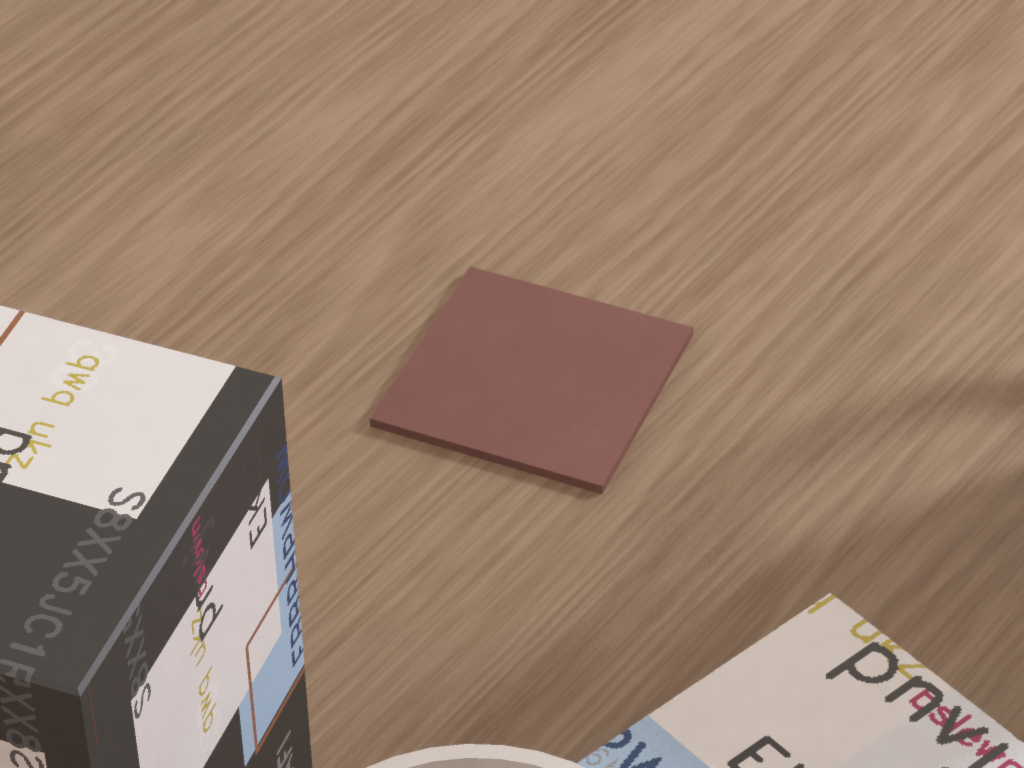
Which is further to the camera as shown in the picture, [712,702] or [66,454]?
[712,702]

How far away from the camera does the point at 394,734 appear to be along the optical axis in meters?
0.670

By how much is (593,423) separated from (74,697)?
25.2 centimetres

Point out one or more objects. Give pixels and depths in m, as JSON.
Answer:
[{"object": "tile", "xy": [533, 379], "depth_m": 0.743}]

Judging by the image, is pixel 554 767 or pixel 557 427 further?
pixel 557 427

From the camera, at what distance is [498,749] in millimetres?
538

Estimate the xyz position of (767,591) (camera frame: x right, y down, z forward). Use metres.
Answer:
(0.055, 0.044, 0.698)

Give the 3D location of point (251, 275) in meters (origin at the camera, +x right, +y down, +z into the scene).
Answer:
(-0.062, -0.026, 0.775)

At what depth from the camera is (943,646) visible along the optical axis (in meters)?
0.686

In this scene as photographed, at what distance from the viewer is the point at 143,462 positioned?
0.534m

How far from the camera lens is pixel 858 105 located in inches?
32.28

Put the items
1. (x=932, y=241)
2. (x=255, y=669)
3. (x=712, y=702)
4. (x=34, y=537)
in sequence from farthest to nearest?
(x=932, y=241), (x=712, y=702), (x=255, y=669), (x=34, y=537)

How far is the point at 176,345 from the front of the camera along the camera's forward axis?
75.7cm

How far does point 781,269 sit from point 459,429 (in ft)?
0.310

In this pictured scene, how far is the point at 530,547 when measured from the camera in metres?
0.708

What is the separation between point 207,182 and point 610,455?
139 millimetres

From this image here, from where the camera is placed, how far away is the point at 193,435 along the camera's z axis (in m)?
0.538

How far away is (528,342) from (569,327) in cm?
1.1
